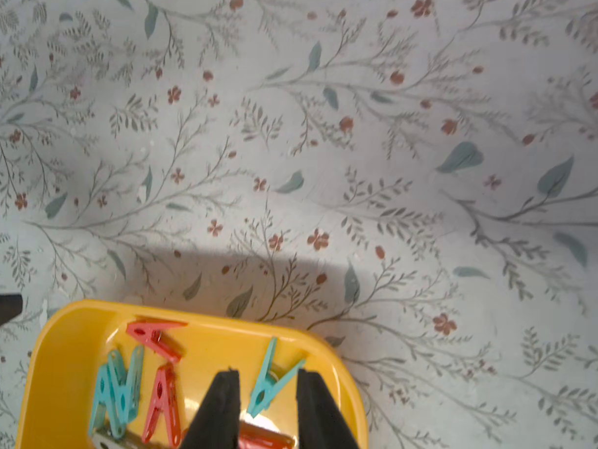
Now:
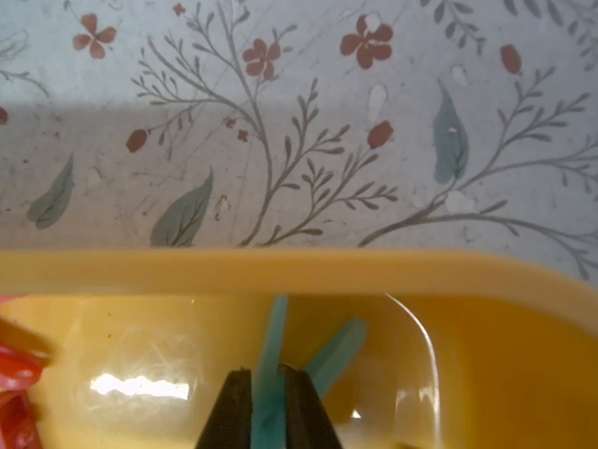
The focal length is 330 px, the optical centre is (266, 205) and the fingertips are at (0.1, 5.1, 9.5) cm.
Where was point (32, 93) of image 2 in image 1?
[190, 247]
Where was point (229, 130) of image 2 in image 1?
[260, 269]
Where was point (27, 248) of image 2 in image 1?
[180, 307]
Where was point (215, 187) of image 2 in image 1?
[253, 292]
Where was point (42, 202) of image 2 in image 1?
[188, 290]
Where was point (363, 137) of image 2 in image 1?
[314, 279]
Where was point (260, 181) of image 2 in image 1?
[270, 292]
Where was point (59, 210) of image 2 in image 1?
[193, 294]
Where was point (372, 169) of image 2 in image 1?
[317, 293]
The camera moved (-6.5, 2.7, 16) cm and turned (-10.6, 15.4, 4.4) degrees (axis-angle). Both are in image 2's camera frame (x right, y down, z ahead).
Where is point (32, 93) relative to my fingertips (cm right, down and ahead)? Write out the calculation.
In image 1: (190, 247)
Lens distortion: small, but non-square pixels can throw off triangulation
Estimated depth: about 11.5 cm
Right of the camera: about -8.2 cm
Down from the camera: about -3.6 cm
From the fingertips = (right, down, depth) - fingertips = (-8.2, -3.6, 11.5) - (0.1, 5.1, 9.5) = (-8.3, -8.7, 2.0) cm
Between the fingers? no
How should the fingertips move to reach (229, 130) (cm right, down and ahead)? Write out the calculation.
In image 1: (260, 269)
Lens distortion: small, but non-square pixels can throw off triangulation
Estimated depth: about 11.4 cm
Right of the camera: about -1.3 cm
Down from the camera: about -2.4 cm
From the fingertips = (right, down, depth) - fingertips = (-1.3, -2.4, 11.4) - (0.1, 5.1, 9.5) = (-1.4, -7.5, 1.9) cm
Between the fingers? no
